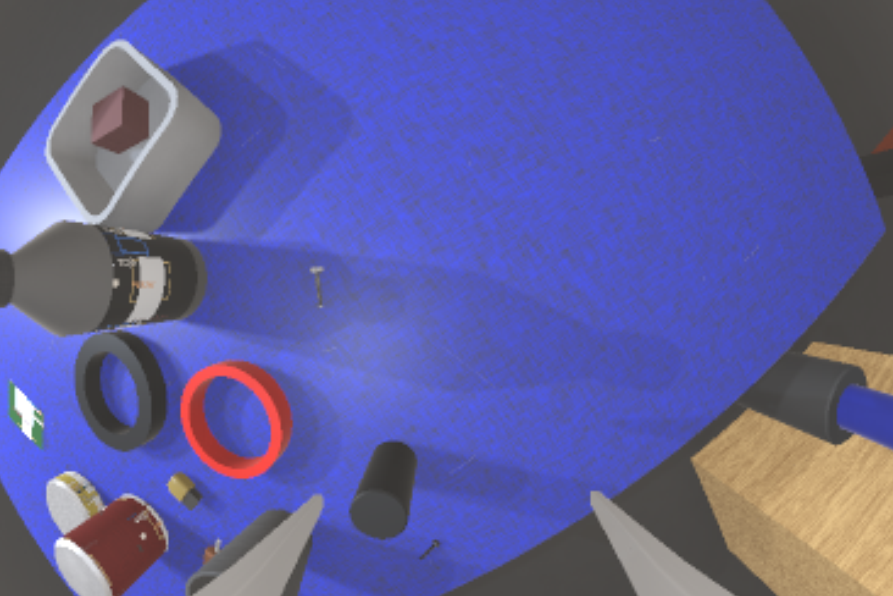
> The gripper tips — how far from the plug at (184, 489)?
approx. 29.6 centimeters
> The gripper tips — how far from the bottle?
approx. 22.0 centimeters
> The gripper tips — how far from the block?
approx. 37.6 centimeters
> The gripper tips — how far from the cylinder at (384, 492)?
approx. 10.0 centimeters
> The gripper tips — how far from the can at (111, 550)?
approx. 33.4 centimeters
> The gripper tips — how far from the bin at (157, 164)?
approx. 30.1 centimeters
